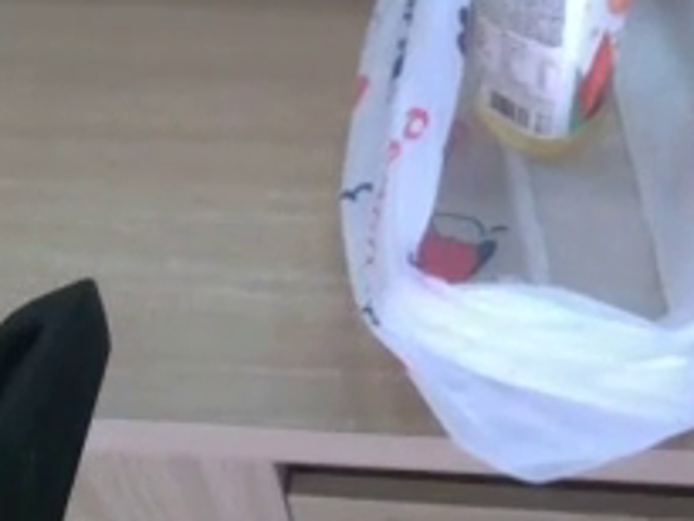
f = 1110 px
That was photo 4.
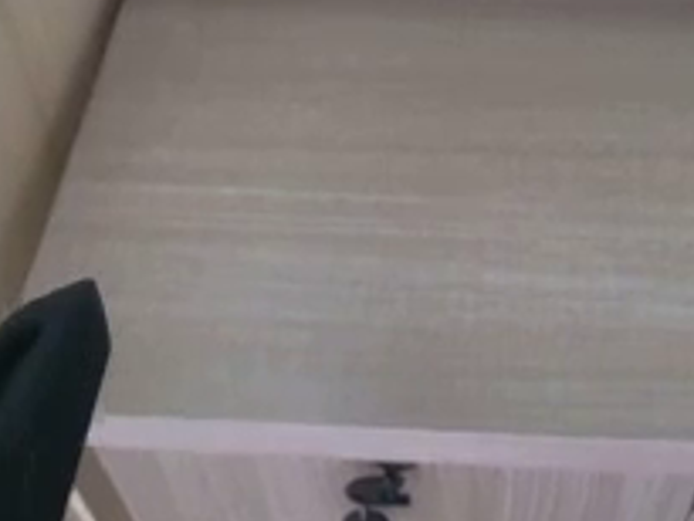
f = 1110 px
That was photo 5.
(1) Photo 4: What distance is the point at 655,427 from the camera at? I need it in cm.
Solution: 41.2
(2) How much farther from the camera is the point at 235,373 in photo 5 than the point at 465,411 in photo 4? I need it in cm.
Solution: 7.1
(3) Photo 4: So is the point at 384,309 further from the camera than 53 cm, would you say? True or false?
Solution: false
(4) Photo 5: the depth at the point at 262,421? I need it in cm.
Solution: 46.4
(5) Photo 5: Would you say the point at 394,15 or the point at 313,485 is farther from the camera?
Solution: point at 394,15
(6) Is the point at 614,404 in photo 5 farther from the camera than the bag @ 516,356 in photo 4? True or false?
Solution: true
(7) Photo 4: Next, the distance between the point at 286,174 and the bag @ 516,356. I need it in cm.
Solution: 19.2
